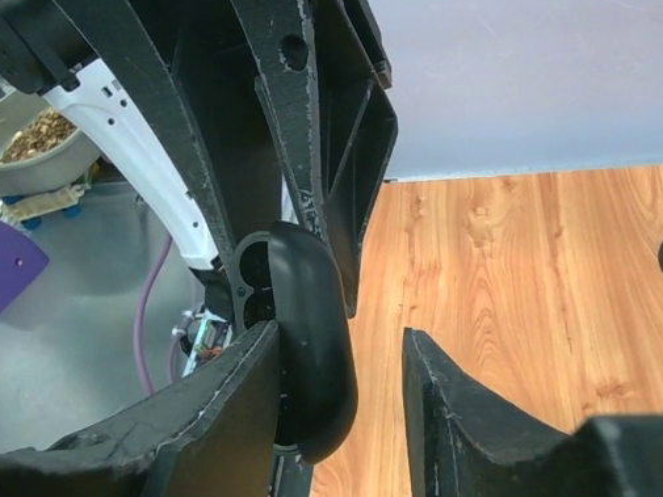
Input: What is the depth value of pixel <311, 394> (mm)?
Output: Around 144 mm.
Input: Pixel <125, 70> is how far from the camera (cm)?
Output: Depth: 17.1 cm.
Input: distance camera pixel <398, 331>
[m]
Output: 0.618 m or so.
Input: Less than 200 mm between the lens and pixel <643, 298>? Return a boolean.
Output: false
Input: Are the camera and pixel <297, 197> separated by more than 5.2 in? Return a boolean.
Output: true
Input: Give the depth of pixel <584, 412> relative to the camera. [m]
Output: 0.518 m or so.
